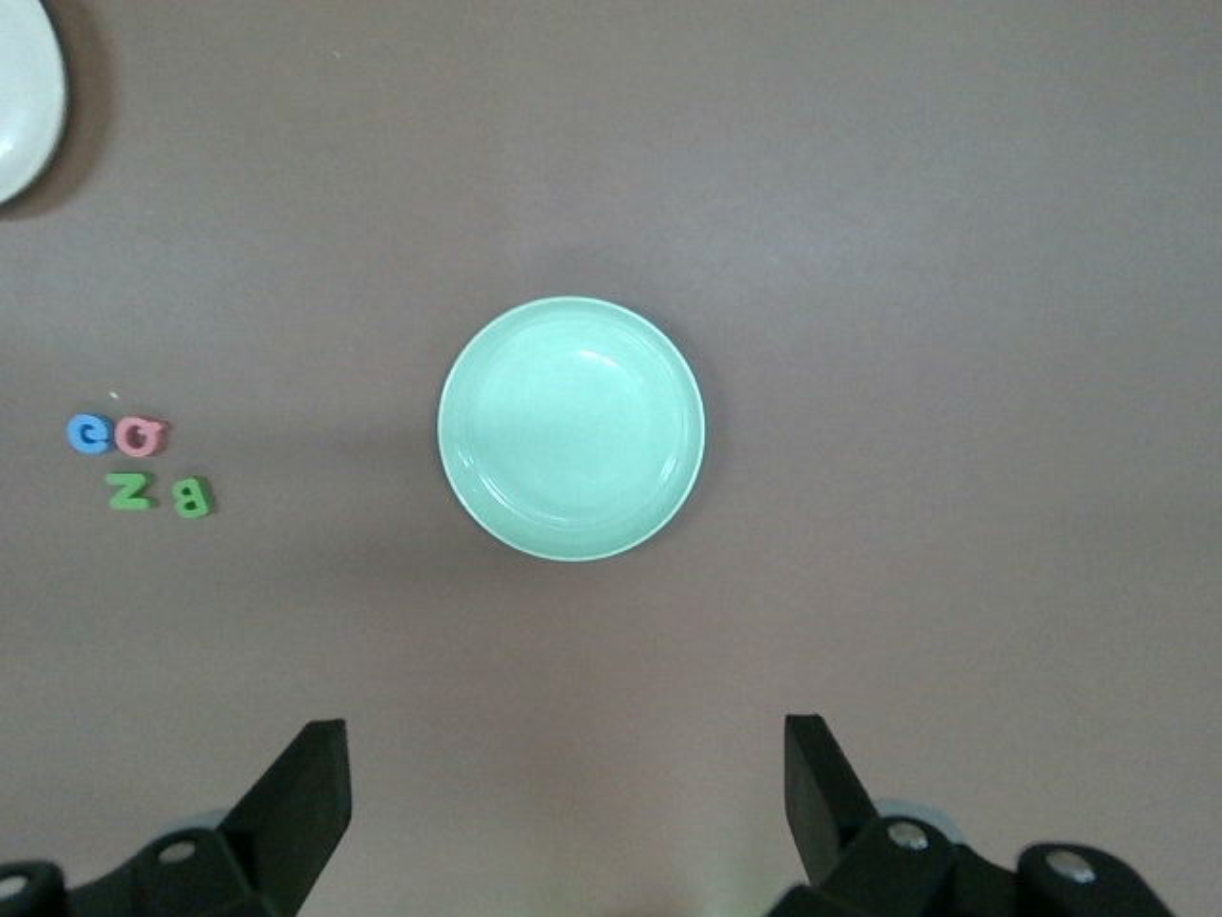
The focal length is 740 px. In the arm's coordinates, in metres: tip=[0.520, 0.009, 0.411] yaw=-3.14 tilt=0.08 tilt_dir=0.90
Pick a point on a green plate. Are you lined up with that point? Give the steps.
Green plate: pixel (569, 419)
Going straight down, the gripper lands at: (621, 445)
Offset right in the picture ≈ -0.039 m
Offset up in the picture ≈ 0.020 m
Picture right, in the arm's axes = (cos(yaw), sin(yaw)) = (cos(-3.14), sin(-3.14)) = (-1.000, -0.002)
Picture up, in the arm's axes = (-sin(yaw), cos(yaw)) = (0.002, -1.000)
Move = offset right · picture right + offset up · picture up = -0.039 · (-1.000, -0.002) + 0.020 · (0.002, -1.000) = (0.039, -0.020) m
Goal = tip + move = (0.520, 0.009) + (0.039, -0.020) = (0.559, -0.011) m
Distance to move = √(0.039² + (-0.020)²) = 0.044 m
Lined up (within 0.02 m)? 0.044 ≥ 0.02, so no
